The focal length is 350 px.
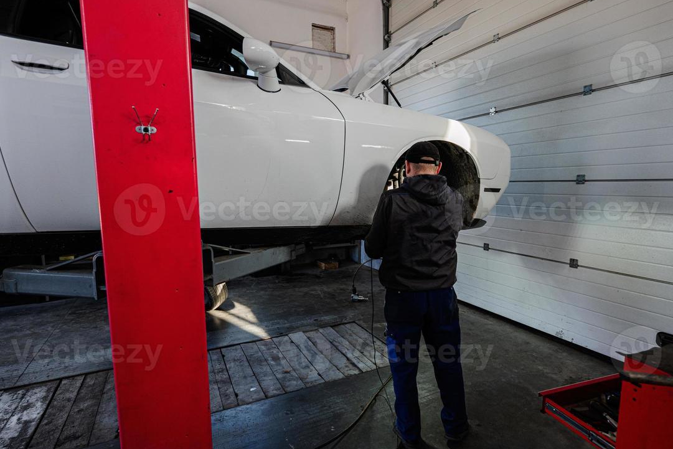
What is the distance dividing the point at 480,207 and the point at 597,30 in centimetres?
163

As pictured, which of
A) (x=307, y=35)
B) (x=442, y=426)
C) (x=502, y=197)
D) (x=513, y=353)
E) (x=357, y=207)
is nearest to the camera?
(x=442, y=426)

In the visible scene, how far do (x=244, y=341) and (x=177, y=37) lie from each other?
94.9 inches

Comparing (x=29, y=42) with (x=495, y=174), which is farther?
(x=495, y=174)

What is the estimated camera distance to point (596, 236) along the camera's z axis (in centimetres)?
270

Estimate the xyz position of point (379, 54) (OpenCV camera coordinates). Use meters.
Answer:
(0.33, -1.29, 2.66)

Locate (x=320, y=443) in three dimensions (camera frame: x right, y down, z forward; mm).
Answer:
(-73, 1088, 1721)

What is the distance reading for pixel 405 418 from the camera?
1692 mm

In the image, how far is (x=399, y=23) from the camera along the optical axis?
497cm

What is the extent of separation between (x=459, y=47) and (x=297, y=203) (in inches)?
121

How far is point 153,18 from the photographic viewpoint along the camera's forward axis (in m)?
1.04

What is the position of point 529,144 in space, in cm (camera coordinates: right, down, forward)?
(181, -74, 320)

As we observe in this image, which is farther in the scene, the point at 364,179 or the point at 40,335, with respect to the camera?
the point at 40,335

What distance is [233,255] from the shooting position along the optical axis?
6.52 feet

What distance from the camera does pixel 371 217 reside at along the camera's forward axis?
2349 mm

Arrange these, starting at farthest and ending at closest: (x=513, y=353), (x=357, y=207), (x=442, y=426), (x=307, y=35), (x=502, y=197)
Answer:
(x=307, y=35) > (x=502, y=197) > (x=513, y=353) > (x=357, y=207) > (x=442, y=426)

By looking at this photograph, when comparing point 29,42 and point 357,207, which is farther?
point 357,207

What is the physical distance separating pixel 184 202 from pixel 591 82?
3.13 meters

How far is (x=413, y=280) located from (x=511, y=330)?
2.07m

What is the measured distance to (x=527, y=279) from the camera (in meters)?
3.21

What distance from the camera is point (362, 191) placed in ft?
7.29

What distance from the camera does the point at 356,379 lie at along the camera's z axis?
230 cm

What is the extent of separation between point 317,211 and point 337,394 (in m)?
1.13
